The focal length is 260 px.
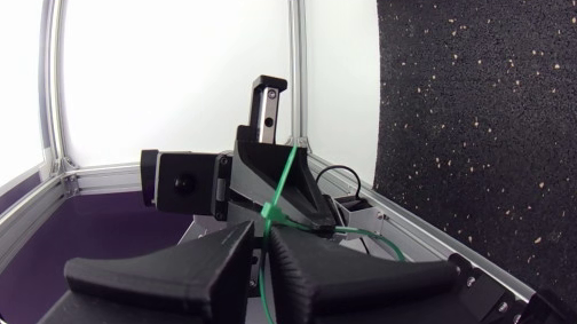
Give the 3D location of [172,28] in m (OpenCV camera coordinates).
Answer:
(-0.323, -0.383, 0.615)

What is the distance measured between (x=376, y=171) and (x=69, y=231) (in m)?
2.147

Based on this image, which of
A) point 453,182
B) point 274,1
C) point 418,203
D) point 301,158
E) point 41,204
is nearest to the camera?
point 301,158

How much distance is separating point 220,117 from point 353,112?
0.387 meters

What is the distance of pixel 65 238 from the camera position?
4.510 ft

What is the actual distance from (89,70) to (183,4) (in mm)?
339

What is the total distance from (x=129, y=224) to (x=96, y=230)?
1.002ft

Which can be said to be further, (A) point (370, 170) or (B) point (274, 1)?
(B) point (274, 1)

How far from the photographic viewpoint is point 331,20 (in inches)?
22.51

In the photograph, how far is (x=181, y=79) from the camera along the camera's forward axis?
2.188ft

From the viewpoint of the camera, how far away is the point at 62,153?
1.838 feet

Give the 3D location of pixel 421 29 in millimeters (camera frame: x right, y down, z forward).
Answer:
(203, -193, 313)

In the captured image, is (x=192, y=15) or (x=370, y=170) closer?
(x=370, y=170)

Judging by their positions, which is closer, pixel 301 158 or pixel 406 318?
pixel 406 318

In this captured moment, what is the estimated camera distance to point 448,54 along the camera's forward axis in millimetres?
282

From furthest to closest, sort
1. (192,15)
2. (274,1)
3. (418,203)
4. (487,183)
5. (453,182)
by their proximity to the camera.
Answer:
(274,1), (192,15), (418,203), (453,182), (487,183)

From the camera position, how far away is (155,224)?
5.864ft

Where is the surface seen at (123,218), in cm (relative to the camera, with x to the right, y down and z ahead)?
(-127.8, 44.9, 170.2)

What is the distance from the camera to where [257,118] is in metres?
0.182

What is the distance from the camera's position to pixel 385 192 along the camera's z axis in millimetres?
453

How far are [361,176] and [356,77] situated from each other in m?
0.212

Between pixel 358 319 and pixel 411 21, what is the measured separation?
1.373 ft

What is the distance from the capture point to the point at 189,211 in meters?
0.185
